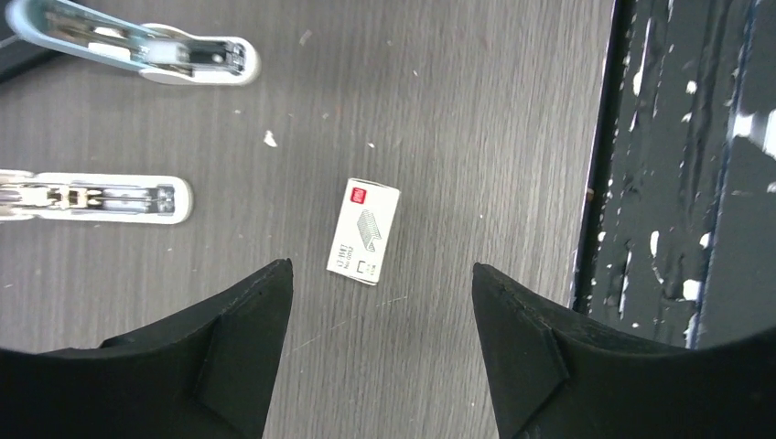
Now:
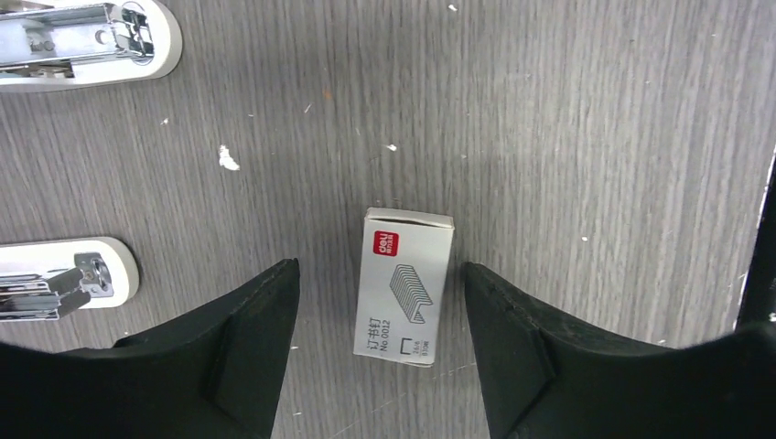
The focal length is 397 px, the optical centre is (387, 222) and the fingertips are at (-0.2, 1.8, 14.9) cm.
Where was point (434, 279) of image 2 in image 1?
[384, 223]
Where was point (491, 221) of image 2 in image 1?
[425, 198]
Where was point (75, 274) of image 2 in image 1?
[154, 197]
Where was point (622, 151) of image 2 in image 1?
[504, 164]
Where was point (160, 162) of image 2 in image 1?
[227, 135]
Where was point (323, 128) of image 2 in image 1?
[332, 128]
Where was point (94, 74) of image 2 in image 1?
[205, 77]
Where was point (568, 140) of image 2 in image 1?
[474, 154]
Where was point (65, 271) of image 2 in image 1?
[149, 193]
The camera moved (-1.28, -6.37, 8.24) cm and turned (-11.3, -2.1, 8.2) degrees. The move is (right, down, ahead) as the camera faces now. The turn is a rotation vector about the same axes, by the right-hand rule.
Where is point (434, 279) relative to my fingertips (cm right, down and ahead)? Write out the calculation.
Same point in image 1: (384, 223)
Lens distortion: small
Without the rotation = (384, 223) rotated by (11.3, 2.1, -8.2) degrees = (393, 143)
Shift in y = 143 − 279 = -136 px
Pixels from centre = 143 − 222 = -79 px
Depth = (focal length × move down − pixels from centre × move ahead) / shift = (397 × (-6.37) − (-79) × 8.24) / (-136) = (-2528.89 − (-650.96)) / (-136) = -1877.93 / (-136) = 13.8 cm
Right of the camera = (x − centre x) × depth / focal length = (434 − 387) × 13.8 / 397 = 1.6 cm
Down from the camera = (y − centre y) × depth / focal length = (279 − 222) × 13.8 / 397 = 2.0 cm
From the fingertips = (right, down, depth) − fingertips = (1.6, 2.0, 13.8) − (-0.2, 1.8, 14.9) = (1.8, 0.2, -1.1) cm
Is that point where the fingertips would close? yes
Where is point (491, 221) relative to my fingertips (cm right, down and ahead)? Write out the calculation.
Same point in image 1: (425, 198)
Lens distortion: small
Without the rotation = (425, 198) rotated by (11.3, 2.1, -8.2) degrees = (432, 111)
Shift in y = 111 − 221 = -110 px
Pixels from centre = 111 − 222 = -111 px
Depth = (focal length × move down − pixels from centre × move ahead) / shift = (397 × (-6.37) − (-111) × 8.24) / (-110) = (-2528.89 − (-914.64)) / (-110) = -1614.25 / (-110) = 14.7 cm
Right of the camera = (x − centre x) × depth / focal length = (491 − 387) × 14.7 / 397 = 3.9 cm
Down from the camera = (y − centre y) × depth / focal length = (221 − 222) × 14.7 / 397 = 0.0 cm
From the fingertips = (right, down, depth) − fingertips = (3.9, 0.0, 14.7) − (-0.2, 1.8, 14.9) = (4.1, -1.8, -0.2) cm
Is that point where the fingertips would close? maybe
